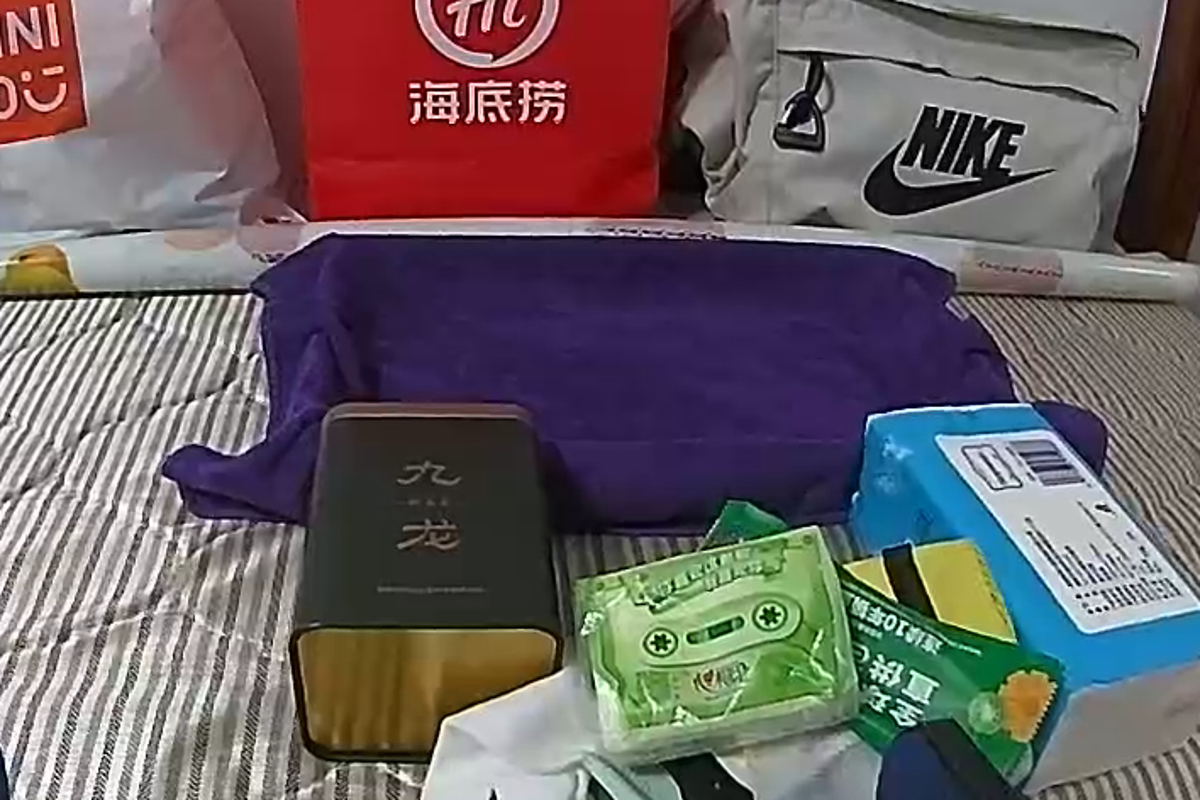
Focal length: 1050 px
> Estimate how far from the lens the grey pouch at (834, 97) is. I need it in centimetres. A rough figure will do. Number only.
60
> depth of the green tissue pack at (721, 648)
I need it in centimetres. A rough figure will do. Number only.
27
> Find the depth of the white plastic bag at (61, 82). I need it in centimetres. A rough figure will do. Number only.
53
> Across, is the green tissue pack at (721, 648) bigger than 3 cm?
Yes.
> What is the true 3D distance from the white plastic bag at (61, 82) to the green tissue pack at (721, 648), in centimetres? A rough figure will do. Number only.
46
